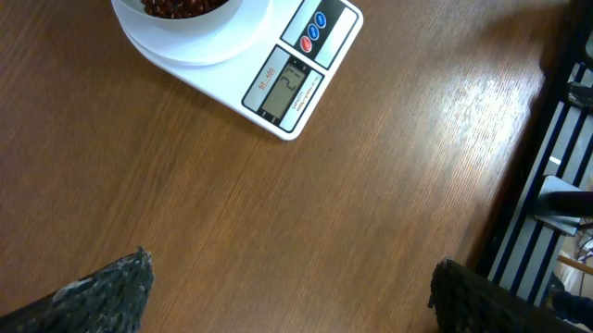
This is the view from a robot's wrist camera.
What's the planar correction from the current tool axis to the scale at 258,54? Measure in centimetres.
Left: 3.6 cm, up: 4.3 cm

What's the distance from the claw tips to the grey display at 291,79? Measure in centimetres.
About 22.6 cm

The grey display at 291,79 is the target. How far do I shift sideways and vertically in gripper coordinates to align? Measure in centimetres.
Left: 0.5 cm, up: 2.1 cm

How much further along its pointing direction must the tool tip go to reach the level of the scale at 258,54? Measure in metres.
About 0.229 m

